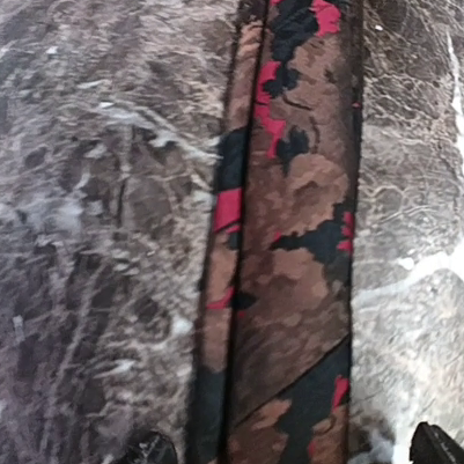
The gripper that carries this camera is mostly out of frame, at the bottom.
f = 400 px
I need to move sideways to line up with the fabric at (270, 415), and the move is 0.3 inches left.
